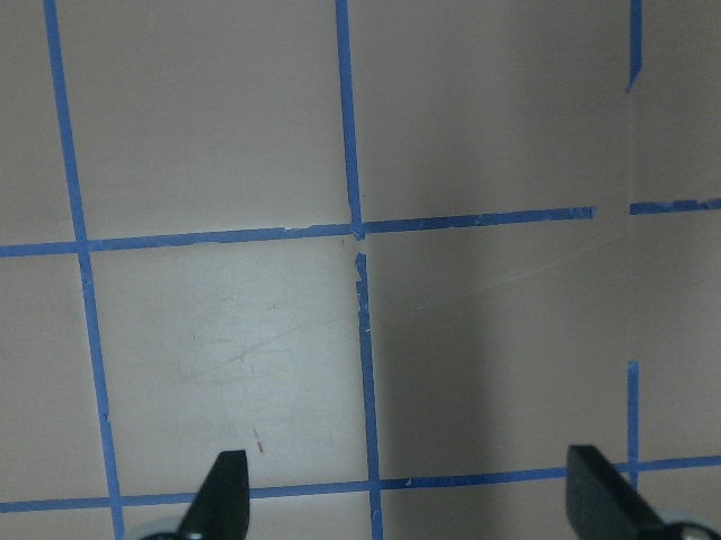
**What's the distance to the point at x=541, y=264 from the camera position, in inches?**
18.0 inches.

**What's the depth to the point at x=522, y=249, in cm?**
45.5 centimeters.

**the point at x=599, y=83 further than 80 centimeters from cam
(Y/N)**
N.

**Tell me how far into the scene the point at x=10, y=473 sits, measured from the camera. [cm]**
47.8 centimeters.

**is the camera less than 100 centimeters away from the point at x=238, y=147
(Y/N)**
Y.

